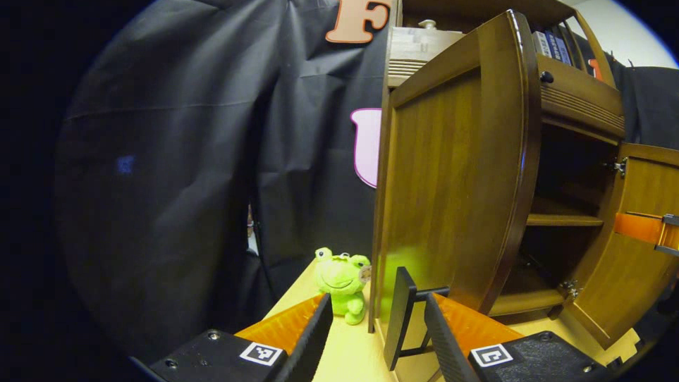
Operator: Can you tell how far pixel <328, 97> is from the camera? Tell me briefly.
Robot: 67.7 cm, roughly.
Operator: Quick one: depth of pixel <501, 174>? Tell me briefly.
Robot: Maybe 9.6 cm.
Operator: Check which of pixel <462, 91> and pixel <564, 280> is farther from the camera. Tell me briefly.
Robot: Pixel <564, 280>, I'd say.
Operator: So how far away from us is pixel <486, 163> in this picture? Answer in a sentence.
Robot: The camera is 10.8 cm from pixel <486, 163>.
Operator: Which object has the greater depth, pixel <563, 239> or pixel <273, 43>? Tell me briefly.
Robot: Farther: pixel <273, 43>
